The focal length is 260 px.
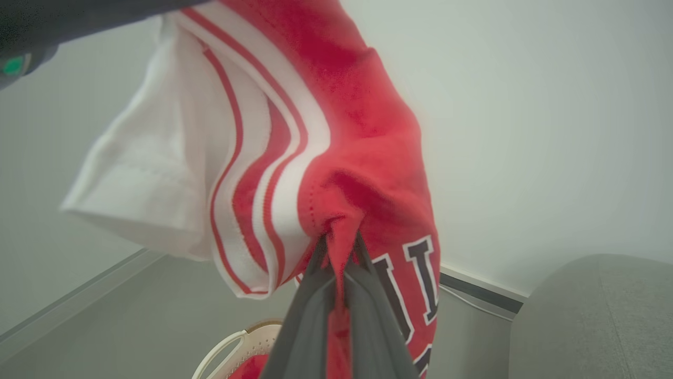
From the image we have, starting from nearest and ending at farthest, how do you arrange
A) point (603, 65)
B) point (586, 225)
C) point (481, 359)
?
point (603, 65) → point (586, 225) → point (481, 359)

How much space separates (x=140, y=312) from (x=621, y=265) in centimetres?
103.2

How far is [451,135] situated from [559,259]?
14.33 inches

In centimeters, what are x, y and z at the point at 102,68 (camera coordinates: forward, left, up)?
(54.9, 51.0, 31.1)

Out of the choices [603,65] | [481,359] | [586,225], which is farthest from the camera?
[481,359]

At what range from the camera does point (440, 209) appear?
64.0cm

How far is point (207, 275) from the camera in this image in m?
0.80

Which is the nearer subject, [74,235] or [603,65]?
[603,65]

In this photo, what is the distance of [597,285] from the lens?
37.0cm

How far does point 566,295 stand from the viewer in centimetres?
41.3

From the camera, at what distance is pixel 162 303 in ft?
2.33

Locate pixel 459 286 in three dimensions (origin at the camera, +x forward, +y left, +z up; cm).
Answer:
(72.9, -35.2, -21.6)

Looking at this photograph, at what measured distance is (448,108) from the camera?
1.742ft

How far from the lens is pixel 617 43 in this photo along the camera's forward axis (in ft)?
1.17

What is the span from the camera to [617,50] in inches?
14.17

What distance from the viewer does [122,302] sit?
71.3cm

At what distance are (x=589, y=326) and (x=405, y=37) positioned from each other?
0.57 m

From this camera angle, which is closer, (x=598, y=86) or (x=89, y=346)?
(x=598, y=86)

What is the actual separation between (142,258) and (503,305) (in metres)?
1.02

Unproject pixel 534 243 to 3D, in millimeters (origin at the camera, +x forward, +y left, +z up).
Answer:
(570, -449, -77)

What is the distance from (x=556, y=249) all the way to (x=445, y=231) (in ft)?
0.76

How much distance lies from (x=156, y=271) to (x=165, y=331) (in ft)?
0.81
